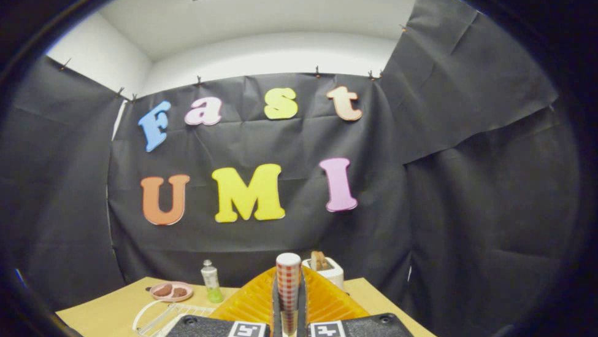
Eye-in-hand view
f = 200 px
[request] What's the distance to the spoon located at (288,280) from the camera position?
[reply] approx. 9.9 cm
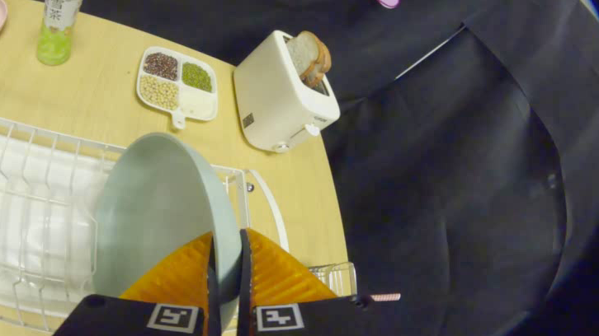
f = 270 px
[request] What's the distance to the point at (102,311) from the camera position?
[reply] approx. 5.3 cm
